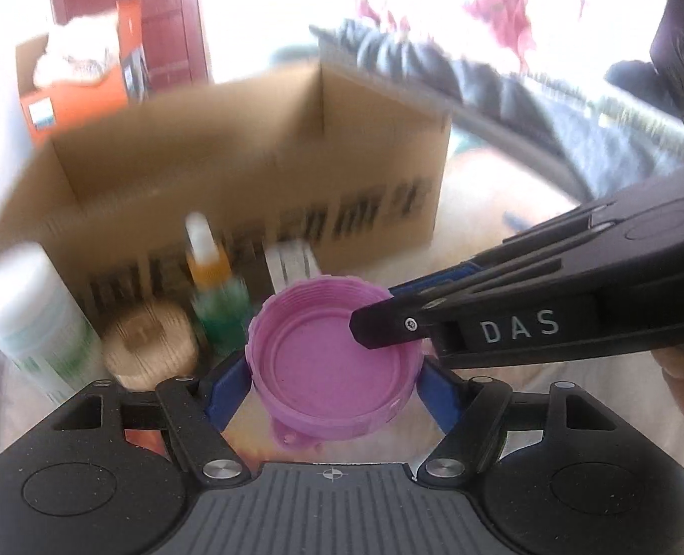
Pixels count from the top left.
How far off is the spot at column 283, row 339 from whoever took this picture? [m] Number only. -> 0.152
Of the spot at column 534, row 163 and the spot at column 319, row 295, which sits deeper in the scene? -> spot at column 534, row 163
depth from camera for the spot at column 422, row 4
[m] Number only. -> 0.800
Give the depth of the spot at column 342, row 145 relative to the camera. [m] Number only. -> 0.198
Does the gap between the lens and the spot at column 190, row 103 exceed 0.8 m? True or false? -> false
